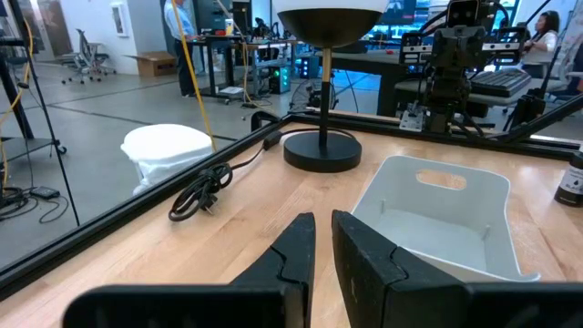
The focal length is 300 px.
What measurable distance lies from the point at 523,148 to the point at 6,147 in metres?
3.22

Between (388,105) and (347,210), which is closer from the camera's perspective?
(347,210)

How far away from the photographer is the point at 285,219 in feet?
1.29

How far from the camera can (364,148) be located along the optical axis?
2.062 feet

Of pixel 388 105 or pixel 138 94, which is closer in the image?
pixel 388 105

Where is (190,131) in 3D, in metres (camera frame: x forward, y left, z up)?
(1.402, 0.490, 0.168)

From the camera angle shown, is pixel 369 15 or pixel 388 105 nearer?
pixel 369 15

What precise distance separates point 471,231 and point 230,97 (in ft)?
13.44

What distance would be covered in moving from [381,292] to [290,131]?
0.64 meters

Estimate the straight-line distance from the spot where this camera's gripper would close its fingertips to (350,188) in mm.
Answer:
373

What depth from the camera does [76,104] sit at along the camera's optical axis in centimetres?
388.5

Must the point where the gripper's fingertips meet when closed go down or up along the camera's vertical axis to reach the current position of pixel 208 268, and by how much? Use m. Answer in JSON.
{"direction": "down", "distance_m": 0.088}

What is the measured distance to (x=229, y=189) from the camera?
1.528 feet

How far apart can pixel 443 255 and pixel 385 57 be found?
101.6 centimetres

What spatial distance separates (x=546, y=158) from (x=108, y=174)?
2.41m

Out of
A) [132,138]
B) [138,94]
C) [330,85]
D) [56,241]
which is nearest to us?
[56,241]

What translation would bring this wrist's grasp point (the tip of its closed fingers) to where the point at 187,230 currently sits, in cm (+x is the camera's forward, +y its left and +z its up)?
(26.0, 14.4, -6.0)

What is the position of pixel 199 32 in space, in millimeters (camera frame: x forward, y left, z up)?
(4267, 1379, 1958)

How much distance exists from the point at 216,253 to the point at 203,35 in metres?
4.22

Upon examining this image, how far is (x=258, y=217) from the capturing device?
398 mm

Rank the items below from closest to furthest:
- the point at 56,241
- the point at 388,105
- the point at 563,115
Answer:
the point at 56,241, the point at 563,115, the point at 388,105

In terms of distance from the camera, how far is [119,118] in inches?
131.65

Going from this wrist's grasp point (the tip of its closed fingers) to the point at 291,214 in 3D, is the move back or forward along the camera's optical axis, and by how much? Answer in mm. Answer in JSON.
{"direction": "forward", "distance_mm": 297}

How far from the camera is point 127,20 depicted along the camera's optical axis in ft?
15.50

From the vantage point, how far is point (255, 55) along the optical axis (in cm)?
385.7

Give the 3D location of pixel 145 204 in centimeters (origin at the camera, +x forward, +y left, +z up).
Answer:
(40.5, 20.5, -5.2)

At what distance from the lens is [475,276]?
209mm
